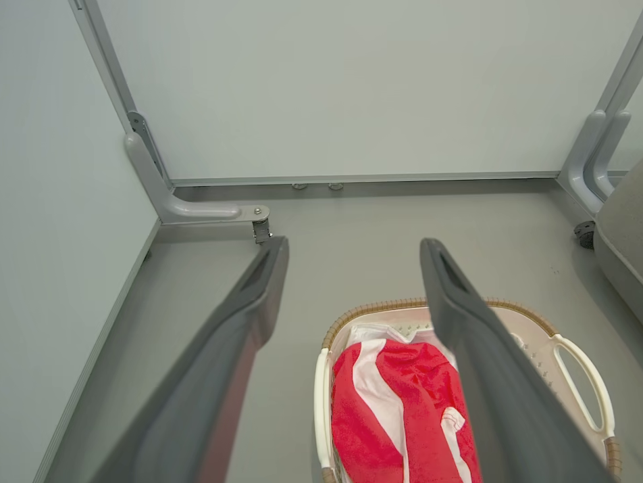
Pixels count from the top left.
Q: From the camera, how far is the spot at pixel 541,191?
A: 82.6 cm
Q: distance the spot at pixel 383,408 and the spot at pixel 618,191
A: 54.6 cm
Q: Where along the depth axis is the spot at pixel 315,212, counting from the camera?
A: 78.4 cm
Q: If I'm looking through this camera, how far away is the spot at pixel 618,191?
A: 52.5 cm
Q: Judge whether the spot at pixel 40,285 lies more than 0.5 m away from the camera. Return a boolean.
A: false
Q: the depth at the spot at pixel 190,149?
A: 69.7 cm
